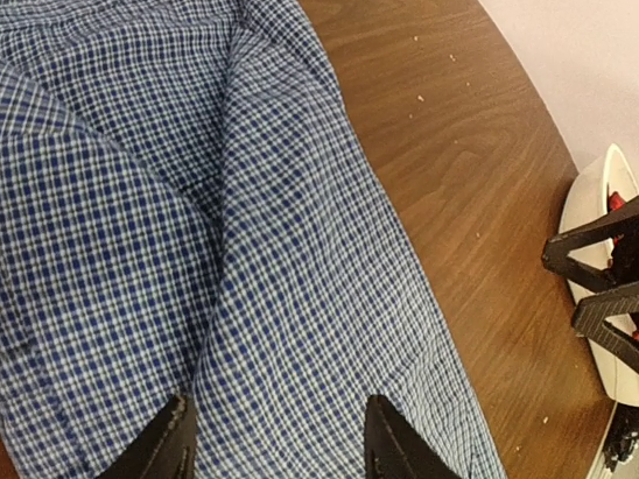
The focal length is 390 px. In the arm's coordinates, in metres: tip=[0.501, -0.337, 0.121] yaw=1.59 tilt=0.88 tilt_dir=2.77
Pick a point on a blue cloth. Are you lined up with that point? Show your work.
Blue cloth: at (158, 216)
Where the gripper would land if it went straight down: (209, 390)
Error right in the picture ~ -0.027 m
Error up in the picture ~ 0.077 m
Picture right, in the arm's axes = (cos(yaw), sin(yaw)) = (cos(1.59), sin(1.59)) = (-0.019, 1.000)
Picture up, in the arm's axes = (-sin(yaw), cos(yaw)) = (-1.000, -0.019)
Move = error right * picture right + error up * picture up = -0.027 * (-0.019, 1.000) + 0.077 * (-1.000, -0.019) = (-0.076, -0.028) m
New position = tip + move = (0.501, -0.337) + (-0.076, -0.028) = (0.425, -0.365) m
Length of the move = sqrt((-0.076)**2 + (-0.028)**2) = 0.081 m
Lined up (within 0.02 m)? 0.081 >= 0.02, so no
